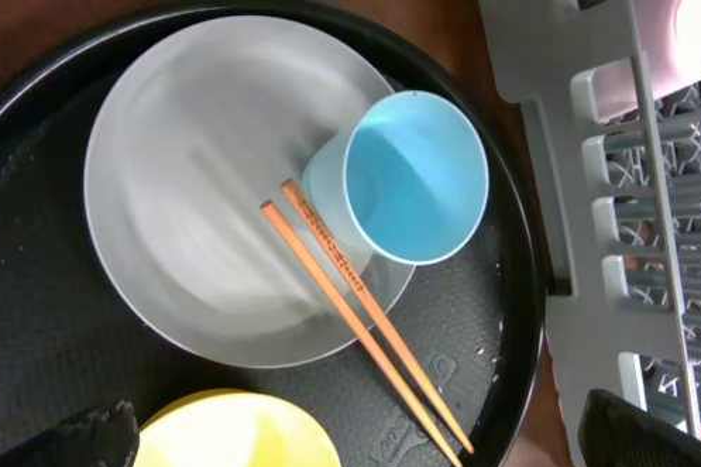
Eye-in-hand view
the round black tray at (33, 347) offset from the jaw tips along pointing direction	0.105 m.
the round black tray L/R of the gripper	Left.
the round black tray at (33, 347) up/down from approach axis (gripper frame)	0.064 m down.
